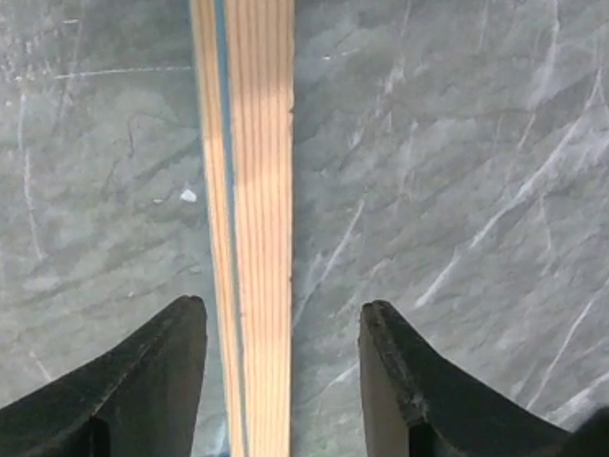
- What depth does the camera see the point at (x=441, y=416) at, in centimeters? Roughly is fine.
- 8cm
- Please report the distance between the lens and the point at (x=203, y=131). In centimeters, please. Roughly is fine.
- 18cm
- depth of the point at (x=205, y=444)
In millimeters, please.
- 271mm
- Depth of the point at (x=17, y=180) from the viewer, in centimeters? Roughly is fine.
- 17cm
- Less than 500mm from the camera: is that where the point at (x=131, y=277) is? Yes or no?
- yes
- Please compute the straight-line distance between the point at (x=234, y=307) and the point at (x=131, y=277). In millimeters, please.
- 34mm
